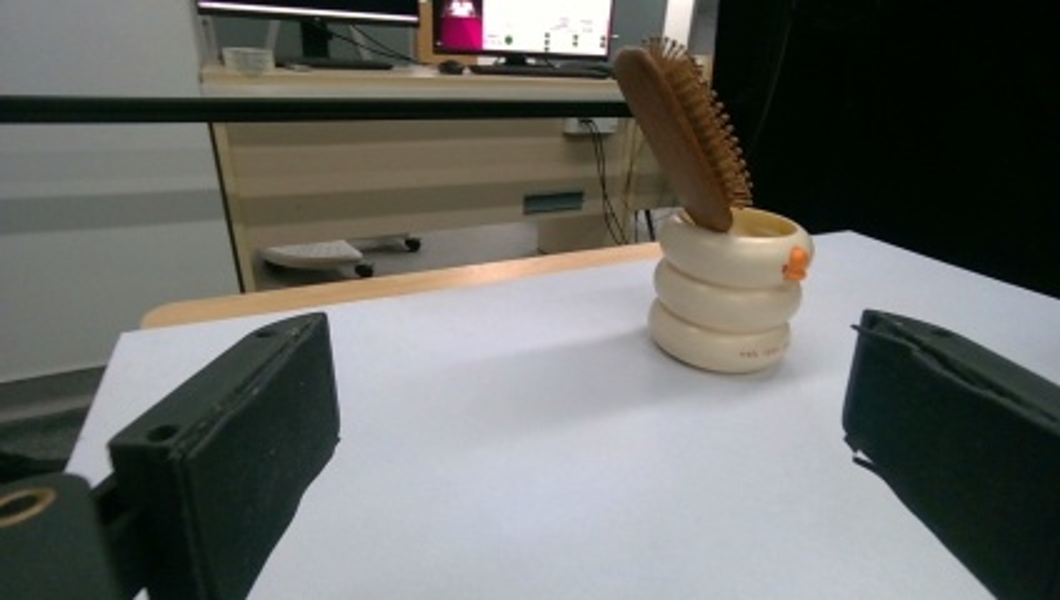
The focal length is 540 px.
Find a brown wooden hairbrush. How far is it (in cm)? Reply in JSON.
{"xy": [676, 106], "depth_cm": 30.4}
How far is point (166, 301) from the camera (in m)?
1.309
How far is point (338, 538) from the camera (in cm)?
24.0
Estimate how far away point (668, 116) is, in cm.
30.8
